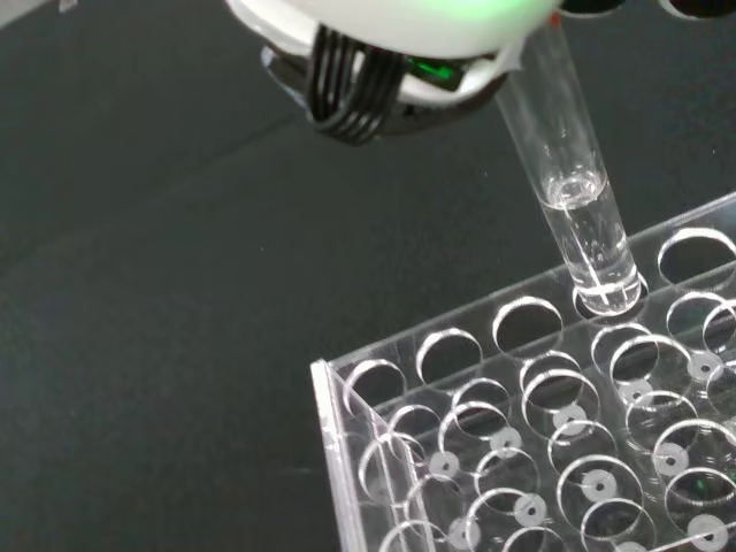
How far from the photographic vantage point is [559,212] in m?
0.156

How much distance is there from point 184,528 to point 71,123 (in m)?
0.341

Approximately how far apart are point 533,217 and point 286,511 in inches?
6.36

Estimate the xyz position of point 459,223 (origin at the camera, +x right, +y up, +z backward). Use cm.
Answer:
(4.1, 2.5, -32.5)

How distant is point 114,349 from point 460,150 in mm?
207

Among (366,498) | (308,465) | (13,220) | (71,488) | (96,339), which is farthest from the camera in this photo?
(13,220)

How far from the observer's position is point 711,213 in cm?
20.1

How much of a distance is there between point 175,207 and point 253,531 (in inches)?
8.20

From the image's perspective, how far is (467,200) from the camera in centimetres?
33.0

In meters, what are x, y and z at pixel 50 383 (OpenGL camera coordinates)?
(-0.171, -0.057, -0.376)

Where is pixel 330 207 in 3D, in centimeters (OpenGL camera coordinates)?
(-2.1, 3.6, -36.4)

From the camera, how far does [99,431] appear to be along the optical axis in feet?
1.128

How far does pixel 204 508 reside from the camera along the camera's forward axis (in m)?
0.297

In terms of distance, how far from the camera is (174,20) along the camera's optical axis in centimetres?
54.2

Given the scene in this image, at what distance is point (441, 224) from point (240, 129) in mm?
167

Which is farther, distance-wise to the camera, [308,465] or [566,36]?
[566,36]

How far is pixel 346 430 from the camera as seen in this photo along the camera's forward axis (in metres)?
0.209

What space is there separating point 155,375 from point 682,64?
11.38 inches

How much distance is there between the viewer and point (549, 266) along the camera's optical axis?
0.294 m

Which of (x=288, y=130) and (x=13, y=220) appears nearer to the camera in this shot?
(x=288, y=130)

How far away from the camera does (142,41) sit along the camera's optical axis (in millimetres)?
544

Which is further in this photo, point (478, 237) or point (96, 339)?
point (96, 339)

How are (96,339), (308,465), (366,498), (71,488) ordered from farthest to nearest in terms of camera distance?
1. (96,339)
2. (71,488)
3. (308,465)
4. (366,498)
